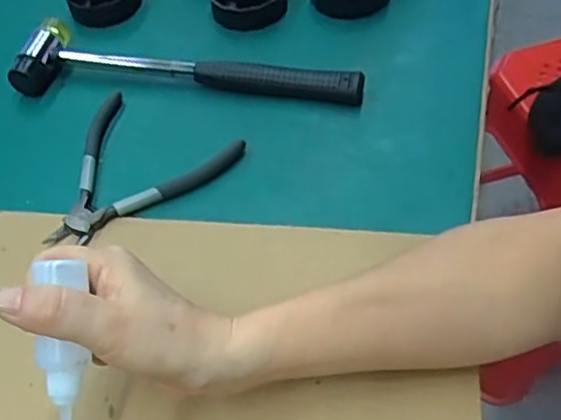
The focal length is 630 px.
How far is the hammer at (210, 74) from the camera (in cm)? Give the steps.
Opposite edges: (13, 63), (363, 72)
True size parallel to the image plane ≈ 28.3 cm
Size in pixels = √((363 − 13)² + (72 − 63)²) = 350 px
Depth = focal length × true size / size in pixels = 630 × 28.3 / 350 = 50.9 cm
